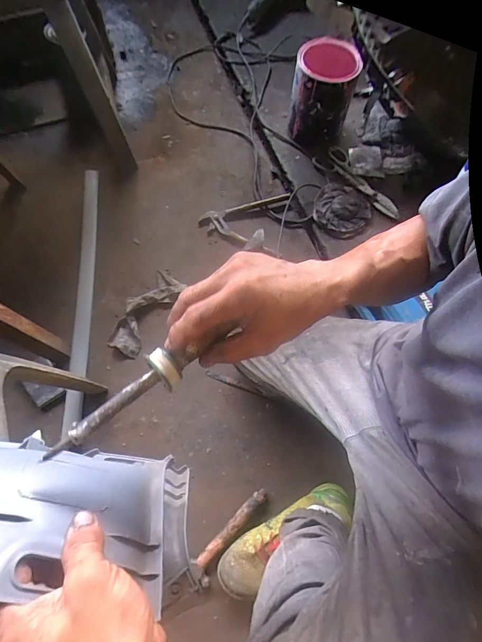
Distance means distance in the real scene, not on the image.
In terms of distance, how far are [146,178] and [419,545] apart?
980 mm

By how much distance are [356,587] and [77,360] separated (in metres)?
0.692

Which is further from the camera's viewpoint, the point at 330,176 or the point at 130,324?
the point at 330,176

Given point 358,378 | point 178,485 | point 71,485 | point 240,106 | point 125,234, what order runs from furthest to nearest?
1. point 240,106
2. point 125,234
3. point 358,378
4. point 178,485
5. point 71,485

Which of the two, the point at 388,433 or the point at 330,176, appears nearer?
the point at 388,433

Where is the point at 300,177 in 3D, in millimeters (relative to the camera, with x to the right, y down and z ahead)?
(160, -384, 970)

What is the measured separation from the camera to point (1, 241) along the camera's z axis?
3.252 feet

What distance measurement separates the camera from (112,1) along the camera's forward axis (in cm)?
111.5

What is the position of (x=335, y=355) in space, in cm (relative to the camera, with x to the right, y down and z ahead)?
(15.4, 5.5, 59.0)

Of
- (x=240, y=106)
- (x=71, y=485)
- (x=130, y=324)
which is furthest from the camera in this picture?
(x=240, y=106)

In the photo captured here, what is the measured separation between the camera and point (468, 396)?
0.287m

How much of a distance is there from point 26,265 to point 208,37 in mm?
895

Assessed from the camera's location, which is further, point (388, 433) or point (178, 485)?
point (388, 433)

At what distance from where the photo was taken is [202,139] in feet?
3.430

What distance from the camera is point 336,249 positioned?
904mm

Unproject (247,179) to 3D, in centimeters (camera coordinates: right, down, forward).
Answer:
(1.7, -39.2, 100.7)

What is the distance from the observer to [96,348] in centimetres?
83.1

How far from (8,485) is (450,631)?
0.386 m

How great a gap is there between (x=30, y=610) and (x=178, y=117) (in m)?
1.158

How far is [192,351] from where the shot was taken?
29.4cm

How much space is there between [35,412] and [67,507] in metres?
0.588

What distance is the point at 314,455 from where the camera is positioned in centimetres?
72.7

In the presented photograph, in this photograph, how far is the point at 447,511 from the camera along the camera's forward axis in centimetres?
40.4
